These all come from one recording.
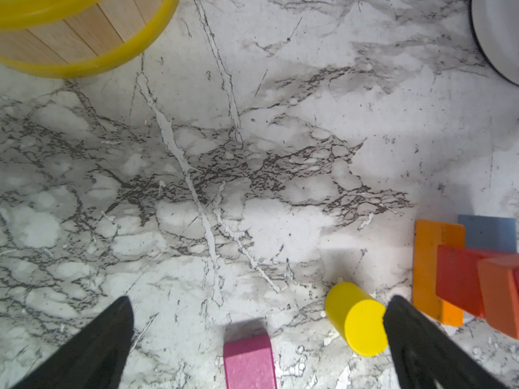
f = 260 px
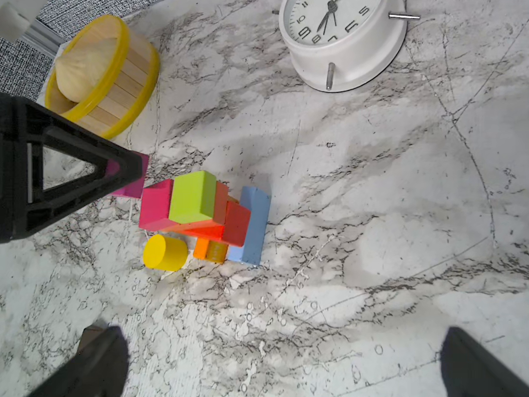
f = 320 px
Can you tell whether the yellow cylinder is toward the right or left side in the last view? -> left
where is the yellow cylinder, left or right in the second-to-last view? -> right
